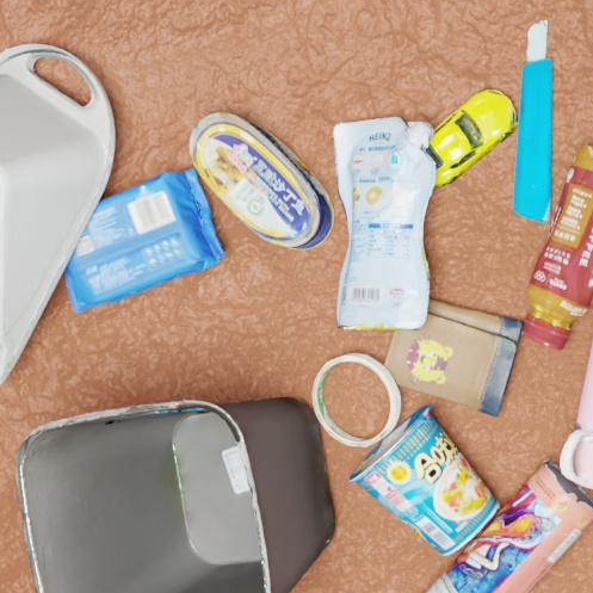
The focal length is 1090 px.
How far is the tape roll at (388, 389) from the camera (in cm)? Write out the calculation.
Edge pixels: (356, 353), (356, 447)
True size across the line of sight ≈ 8.7 cm
Size in pixels = 447 - 353 = 94 px
Distance from the camera = focal length × true size / size in pixels = 1090 × 8.7 / 94 = 100.9 cm
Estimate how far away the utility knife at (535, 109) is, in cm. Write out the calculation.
Edge pixels: (532, 25), (532, 220)
True size across the line of sight ≈ 17.4 cm
Size in pixels = 220 - 25 = 195 px
Distance from the camera = focal length × true size / size in pixels = 1090 × 17.4 / 195 = 97.3 cm
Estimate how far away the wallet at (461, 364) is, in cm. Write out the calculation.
Edge pixels: (393, 334), (511, 369)
True size across the line of sight ≈ 11.2 cm
Size in pixels = √((511 - 393)² + (369 - 334)²) = 123 px
Distance from the camera = focal length × true size / size in pixels = 1090 × 11.2 / 123 = 99.3 cm
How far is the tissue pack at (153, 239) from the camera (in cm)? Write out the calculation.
Edge pixels: (64, 275), (213, 220)
True size across the line of sight ≈ 14.7 cm
Size in pixels = √((213 - 64)² + (275 - 220)²) = 159 px
Distance from the camera = focal length × true size / size in pixels = 1090 × 14.7 / 159 = 100.8 cm
